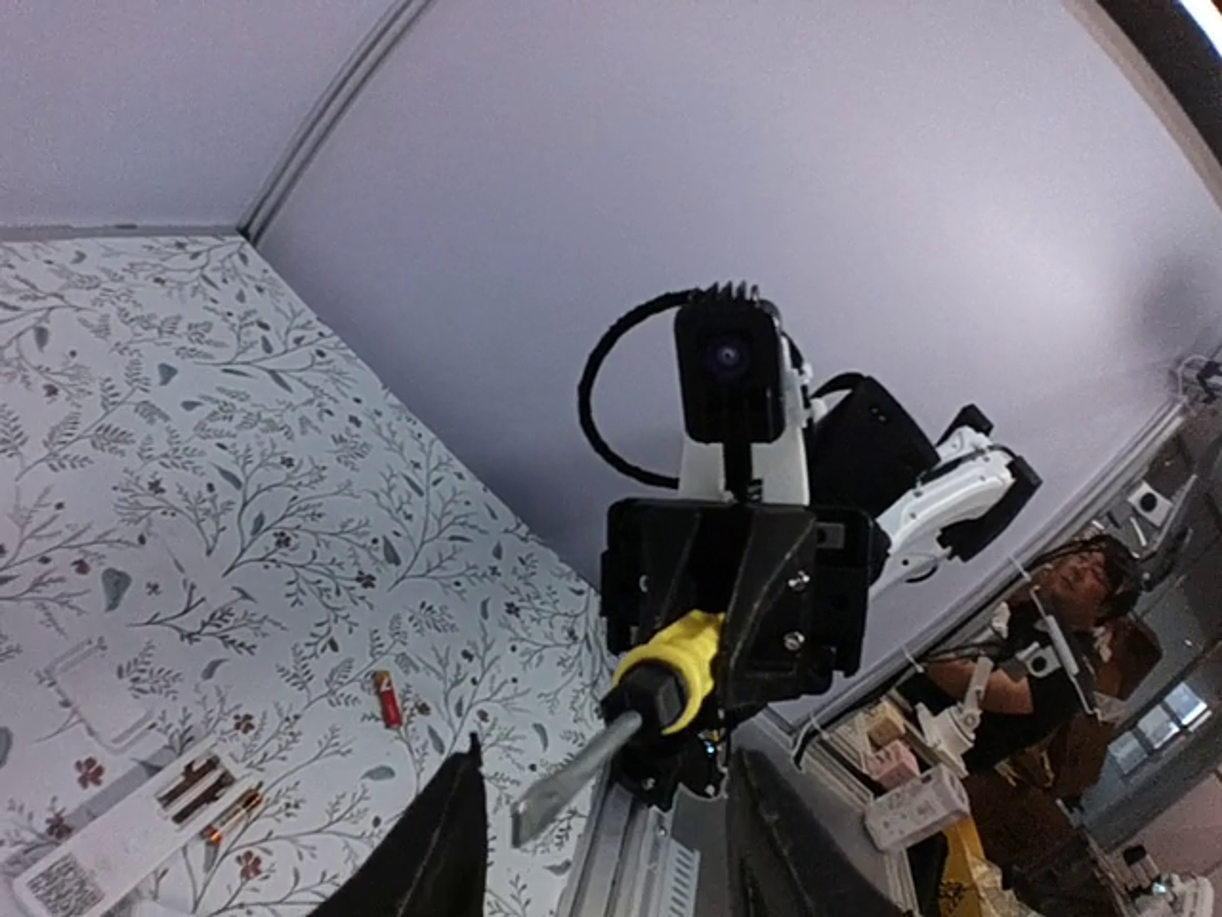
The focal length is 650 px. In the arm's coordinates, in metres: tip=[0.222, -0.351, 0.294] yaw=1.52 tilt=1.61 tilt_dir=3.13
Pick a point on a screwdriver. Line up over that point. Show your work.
Screwdriver: at (663, 677)
Spot straight below the gripper: below the image
Error right in the image: about 0.008 m
Error up in the image: about 0.025 m
Image right, in the arm's axes = (cos(yaw), sin(yaw)) = (cos(1.52), sin(1.52)) = (0.051, 0.999)
Image up, in the arm's axes = (-sin(yaw), cos(yaw)) = (-0.999, 0.051)
Move = error right * image right + error up * image up = 0.008 * (0.051, 0.999) + 0.025 * (-0.999, 0.051) = (-0.025, 0.009) m
New position = tip + move = (0.222, -0.351) + (-0.025, 0.009) = (0.197, -0.342) m
Distance to move = sqrt((-0.025)^2 + 0.009^2) = 0.027 m
Lined up already (within 0.02 m)? 0.027 >= 0.02, so no
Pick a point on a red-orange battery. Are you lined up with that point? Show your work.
Red-orange battery: at (384, 686)
Spot straight below the gripper: below the image
Error right in the image: about 0.036 m
Error up in the image: about 0.255 m
Image right, in the arm's axes = (cos(yaw), sin(yaw)) = (cos(1.52), sin(1.52)) = (0.051, 0.999)
Image up, in the arm's axes = (-sin(yaw), cos(yaw)) = (-0.999, 0.051)
Move = error right * image right + error up * image up = 0.036 * (0.051, 0.999) + 0.255 * (-0.999, 0.051) = (-0.253, 0.049) m
New position = tip + move = (0.222, -0.351) + (-0.253, 0.049) = (-0.031, -0.302) m
Distance to move = sqrt((-0.253)^2 + 0.049^2) = 0.258 m
Lined up (within 0.02 m)? 0.258 >= 0.02, so no
